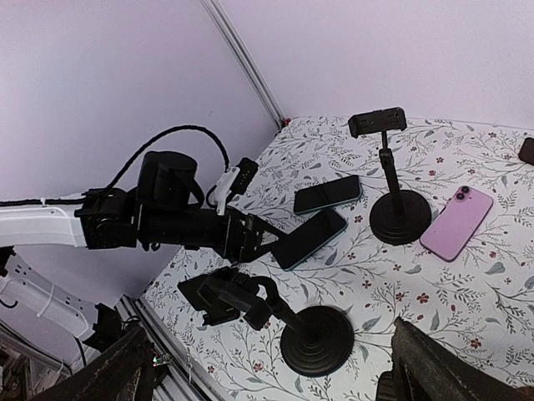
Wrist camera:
| the stand seen at [318, 334] lateral offset from jaws | 7.3 centimetres to the right |
